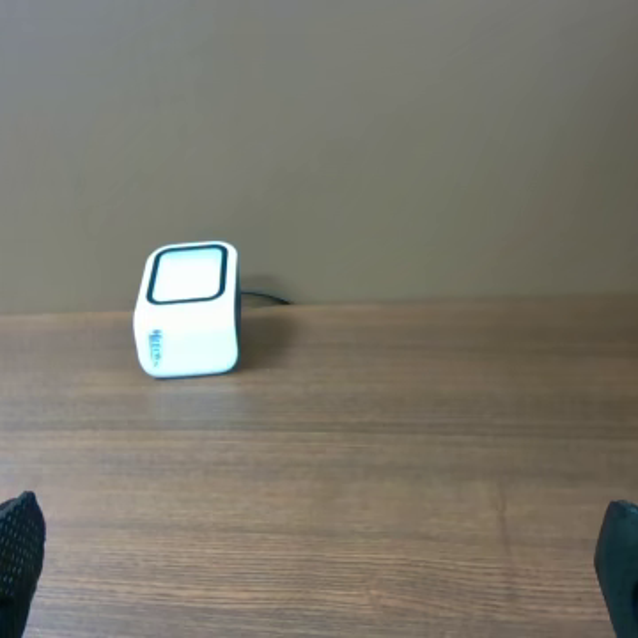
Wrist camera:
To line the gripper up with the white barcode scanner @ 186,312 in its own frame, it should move 12.0 cm left and 13.4 cm down.
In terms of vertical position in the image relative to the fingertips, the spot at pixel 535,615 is further down.
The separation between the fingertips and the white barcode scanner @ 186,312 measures 42.7 cm.
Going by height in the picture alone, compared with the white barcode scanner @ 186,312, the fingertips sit lower.
